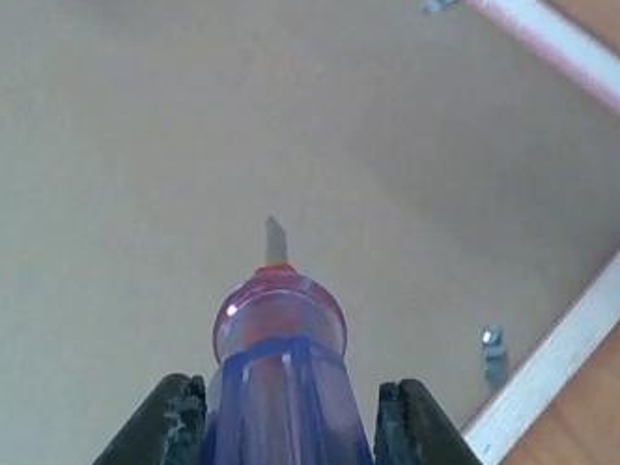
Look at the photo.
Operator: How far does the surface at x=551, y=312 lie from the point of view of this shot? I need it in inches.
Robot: 11.8 in
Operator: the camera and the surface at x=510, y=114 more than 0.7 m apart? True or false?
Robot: False
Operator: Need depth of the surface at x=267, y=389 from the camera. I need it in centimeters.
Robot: 8.8 cm
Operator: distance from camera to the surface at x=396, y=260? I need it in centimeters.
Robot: 30.9 cm
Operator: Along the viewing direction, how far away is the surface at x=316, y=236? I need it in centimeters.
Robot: 31.3 cm
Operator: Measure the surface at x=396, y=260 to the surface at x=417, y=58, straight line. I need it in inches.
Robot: 3.7 in
